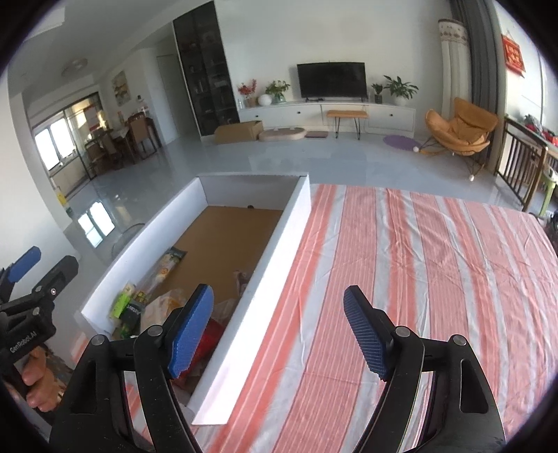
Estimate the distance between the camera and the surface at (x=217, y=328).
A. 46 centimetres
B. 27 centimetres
B
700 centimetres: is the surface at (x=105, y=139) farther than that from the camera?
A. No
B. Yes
A
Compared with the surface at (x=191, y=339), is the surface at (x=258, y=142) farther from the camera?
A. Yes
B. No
A
